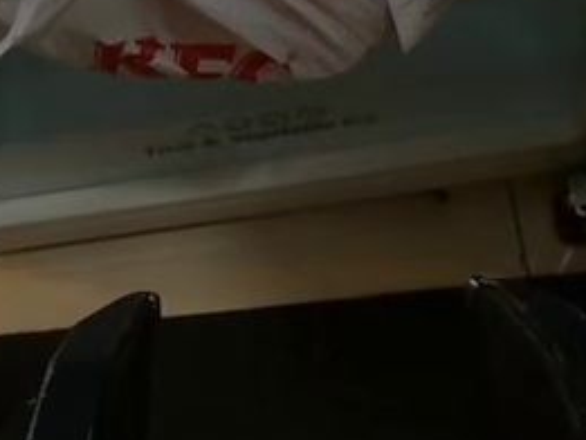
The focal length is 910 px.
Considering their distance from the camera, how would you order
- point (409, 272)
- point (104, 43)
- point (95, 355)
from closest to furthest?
point (95, 355), point (104, 43), point (409, 272)

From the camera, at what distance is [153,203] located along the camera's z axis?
2.299 ft

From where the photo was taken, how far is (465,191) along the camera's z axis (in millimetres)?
754

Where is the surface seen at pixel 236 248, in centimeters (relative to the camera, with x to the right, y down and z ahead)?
(-4.9, 2.3, 76.3)

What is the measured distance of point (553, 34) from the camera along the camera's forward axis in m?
0.561

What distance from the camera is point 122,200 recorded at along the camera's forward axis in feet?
2.302

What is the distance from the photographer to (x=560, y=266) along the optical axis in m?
0.727

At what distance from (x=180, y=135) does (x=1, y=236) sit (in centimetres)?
20.4

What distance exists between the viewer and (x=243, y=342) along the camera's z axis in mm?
739

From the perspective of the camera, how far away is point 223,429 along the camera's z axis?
0.720m

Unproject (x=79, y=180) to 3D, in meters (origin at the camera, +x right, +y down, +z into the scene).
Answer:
(-0.167, -0.031, 0.692)

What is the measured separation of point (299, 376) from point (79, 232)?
213mm

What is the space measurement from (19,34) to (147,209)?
34.3 cm

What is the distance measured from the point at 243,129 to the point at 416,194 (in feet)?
0.626

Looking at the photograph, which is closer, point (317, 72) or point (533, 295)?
point (533, 295)

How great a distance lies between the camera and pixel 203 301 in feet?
2.470

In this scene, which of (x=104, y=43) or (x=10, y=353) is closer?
(x=104, y=43)

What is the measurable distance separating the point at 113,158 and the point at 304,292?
0.195 m

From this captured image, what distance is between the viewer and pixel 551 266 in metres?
0.728

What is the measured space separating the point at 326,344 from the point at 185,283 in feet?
0.420

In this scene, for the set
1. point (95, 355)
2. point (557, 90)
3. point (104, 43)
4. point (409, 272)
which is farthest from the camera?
point (409, 272)

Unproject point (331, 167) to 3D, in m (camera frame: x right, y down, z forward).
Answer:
(0.027, -0.041, 0.688)

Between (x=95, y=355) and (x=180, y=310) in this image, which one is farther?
(x=180, y=310)
